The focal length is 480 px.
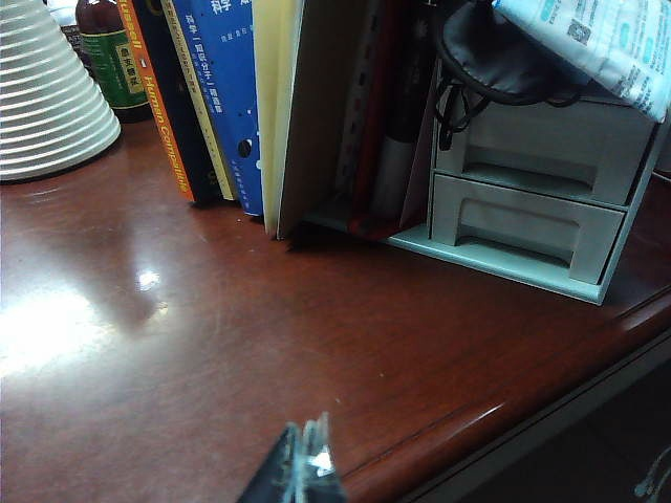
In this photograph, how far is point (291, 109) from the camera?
297 mm

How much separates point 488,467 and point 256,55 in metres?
0.278

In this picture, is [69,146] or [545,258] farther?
[69,146]

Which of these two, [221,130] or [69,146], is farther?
[69,146]

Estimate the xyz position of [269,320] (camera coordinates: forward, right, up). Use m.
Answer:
(0.325, -0.049, -0.048)

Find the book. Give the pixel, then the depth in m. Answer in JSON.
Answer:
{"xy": [225, 94], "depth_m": 0.361}

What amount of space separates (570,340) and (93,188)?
0.447 metres

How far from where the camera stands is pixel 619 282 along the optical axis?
0.332 meters

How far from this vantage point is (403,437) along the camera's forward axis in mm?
254

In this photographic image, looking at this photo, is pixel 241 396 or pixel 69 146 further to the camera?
pixel 69 146

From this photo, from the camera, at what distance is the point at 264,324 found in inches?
12.68

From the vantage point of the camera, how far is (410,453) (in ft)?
0.813

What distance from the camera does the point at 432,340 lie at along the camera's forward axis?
30.2 centimetres

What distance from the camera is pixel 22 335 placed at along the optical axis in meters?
0.329

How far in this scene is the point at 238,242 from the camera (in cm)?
39.5

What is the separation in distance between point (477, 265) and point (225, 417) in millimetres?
199

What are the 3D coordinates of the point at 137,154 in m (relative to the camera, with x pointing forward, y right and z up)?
(0.535, -0.228, 0.107)

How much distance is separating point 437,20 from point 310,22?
0.070 meters
